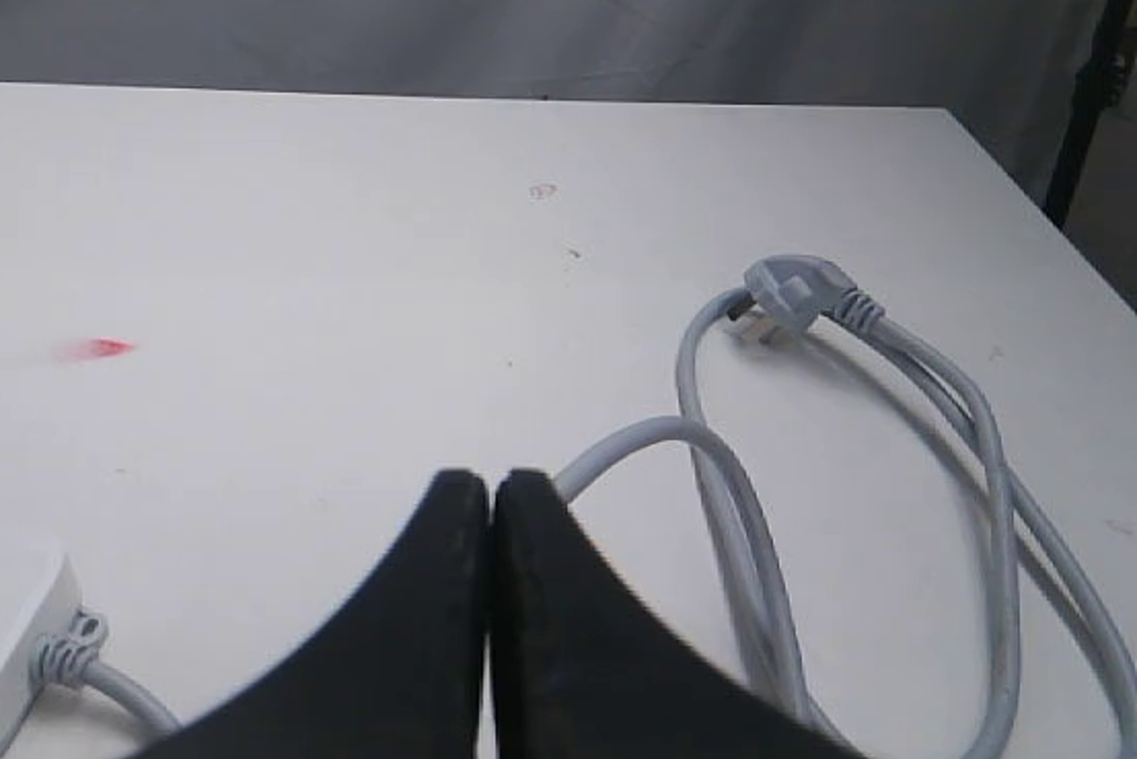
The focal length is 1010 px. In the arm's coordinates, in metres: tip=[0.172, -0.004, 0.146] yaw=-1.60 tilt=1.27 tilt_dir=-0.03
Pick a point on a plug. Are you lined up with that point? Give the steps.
Plug: at (788, 295)
Going straight down, the gripper lands: below the image
Offset right in the image: about 0.137 m
Offset up in the image: about 0.272 m
Image right, in the arm's axes = (cos(yaw), sin(yaw)) = (cos(-1.60), sin(-1.60)) = (-0.029, -1.000)
Image up, in the arm's axes = (-sin(yaw), cos(yaw)) = (1.000, -0.029)
Move = offset right * image right + offset up * image up = 0.137 * (-0.029, -1.000) + 0.272 * (1.000, -0.029) = (0.268, -0.145) m
Goal = tip + move = (0.172, -0.004) + (0.268, -0.145) = (0.440, -0.149) m
Length of the move = sqrt(0.268^2 + (-0.145)^2) = 0.305 m
Lined up (within 0.02 m)? 0.305 >= 0.02, so no
